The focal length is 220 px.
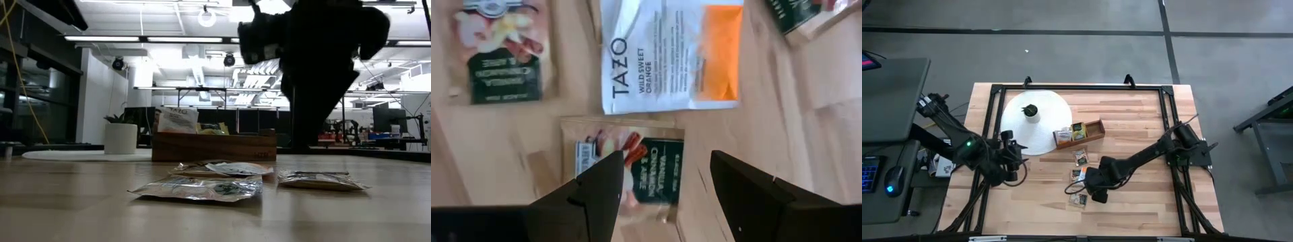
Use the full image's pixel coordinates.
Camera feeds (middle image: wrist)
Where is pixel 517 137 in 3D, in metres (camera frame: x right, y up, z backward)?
(-0.083, -0.010, -0.136)

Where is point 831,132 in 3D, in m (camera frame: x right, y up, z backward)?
(0.118, -0.008, -0.140)

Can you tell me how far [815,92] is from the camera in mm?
137

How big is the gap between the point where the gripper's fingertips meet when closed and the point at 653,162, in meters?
0.029

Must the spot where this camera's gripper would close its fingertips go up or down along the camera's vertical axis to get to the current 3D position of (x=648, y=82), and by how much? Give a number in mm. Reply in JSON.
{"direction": "up", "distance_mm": 41}

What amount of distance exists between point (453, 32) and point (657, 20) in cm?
11.9

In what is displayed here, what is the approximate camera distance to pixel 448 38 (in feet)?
0.414

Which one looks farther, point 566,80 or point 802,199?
point 566,80

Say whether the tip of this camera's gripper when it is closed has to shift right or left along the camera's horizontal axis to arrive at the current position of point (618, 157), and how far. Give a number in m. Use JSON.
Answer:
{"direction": "left", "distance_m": 0.024}

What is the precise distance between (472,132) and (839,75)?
23.2 centimetres

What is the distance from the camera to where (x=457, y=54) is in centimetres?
12.7

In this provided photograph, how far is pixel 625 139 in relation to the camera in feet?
0.445

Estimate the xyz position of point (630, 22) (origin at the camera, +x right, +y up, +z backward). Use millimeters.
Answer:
(-12, 56, -123)

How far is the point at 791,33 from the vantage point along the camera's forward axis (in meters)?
0.130

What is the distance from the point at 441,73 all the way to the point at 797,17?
21.5cm

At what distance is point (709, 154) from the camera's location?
0.140 metres

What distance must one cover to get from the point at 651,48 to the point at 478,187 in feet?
0.463

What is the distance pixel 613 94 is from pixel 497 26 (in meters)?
0.077

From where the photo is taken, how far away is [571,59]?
0.429 ft

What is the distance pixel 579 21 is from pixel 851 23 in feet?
0.538

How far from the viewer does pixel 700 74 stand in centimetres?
12.9

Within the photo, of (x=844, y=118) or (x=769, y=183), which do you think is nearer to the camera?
(x=769, y=183)

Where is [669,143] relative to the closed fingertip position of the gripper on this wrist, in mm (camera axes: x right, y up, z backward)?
(1, 5, -25)

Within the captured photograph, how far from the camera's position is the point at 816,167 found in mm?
142

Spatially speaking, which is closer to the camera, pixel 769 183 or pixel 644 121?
pixel 769 183
